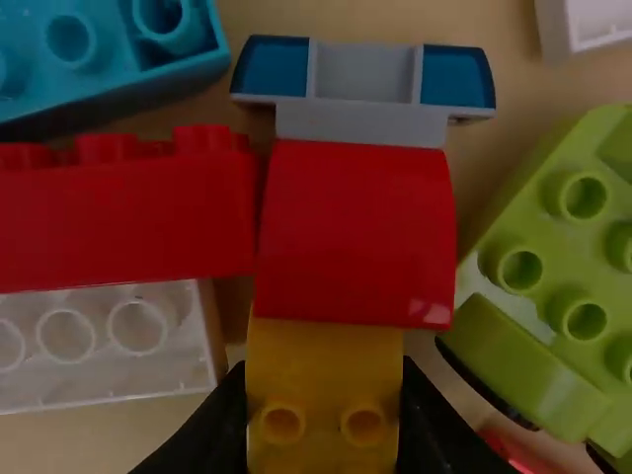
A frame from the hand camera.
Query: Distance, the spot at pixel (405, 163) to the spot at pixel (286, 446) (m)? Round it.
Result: Approximately 0.06 m.
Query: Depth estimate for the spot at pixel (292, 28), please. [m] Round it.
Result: Approximately 0.09 m.
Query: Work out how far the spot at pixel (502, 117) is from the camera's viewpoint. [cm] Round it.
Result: Approximately 9 cm.
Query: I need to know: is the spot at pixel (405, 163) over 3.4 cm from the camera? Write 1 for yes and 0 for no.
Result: 1
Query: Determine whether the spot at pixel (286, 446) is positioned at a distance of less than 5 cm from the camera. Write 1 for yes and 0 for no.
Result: 0
